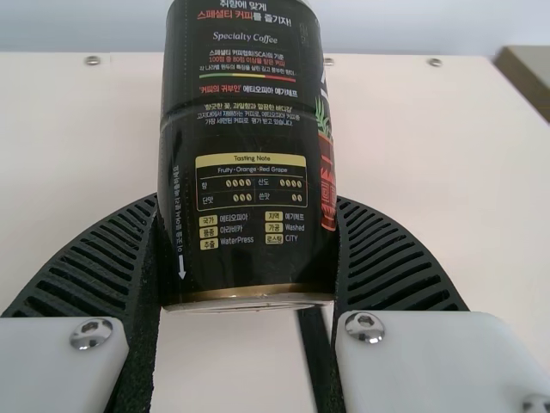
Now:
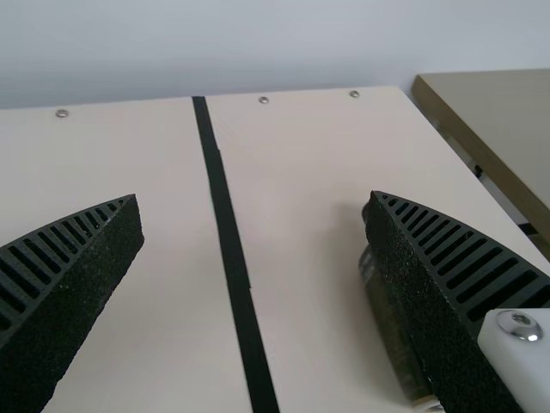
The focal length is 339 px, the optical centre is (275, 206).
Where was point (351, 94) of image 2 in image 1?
[431, 62]
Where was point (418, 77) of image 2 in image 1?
[505, 49]
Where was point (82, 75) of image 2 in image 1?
[120, 21]
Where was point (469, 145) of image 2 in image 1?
out of view
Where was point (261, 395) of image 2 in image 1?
out of view
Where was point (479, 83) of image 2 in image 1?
out of view
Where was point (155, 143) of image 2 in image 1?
hidden
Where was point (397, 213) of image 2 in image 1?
on the gripper
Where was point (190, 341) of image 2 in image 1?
[249, 361]
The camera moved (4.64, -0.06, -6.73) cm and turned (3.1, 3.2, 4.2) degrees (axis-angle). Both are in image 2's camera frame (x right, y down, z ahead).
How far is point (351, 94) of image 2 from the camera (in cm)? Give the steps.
In image 1: (431, 62)
Lens distortion: small
Corrected for the turn = (431, 62) rotated by (-3.1, -3.2, -4.2) degrees = (396, 76)
Disparity in x = 396 - 351 = 45 px
Pixels from centre = 396 - 275 = 121 px
Depth = (focal length · move right - pixels from centre · move ahead) / disparity = (339 · 4.64 - 121 · (-6.73)) / 45 = (1572.96 - (-814.33)) / 45 = 2387.29 / 45 = 53.1 cm
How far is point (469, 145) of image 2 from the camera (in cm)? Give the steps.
In image 1: out of view, so can't triangulate
Estimated depth ≈ 49.0 cm
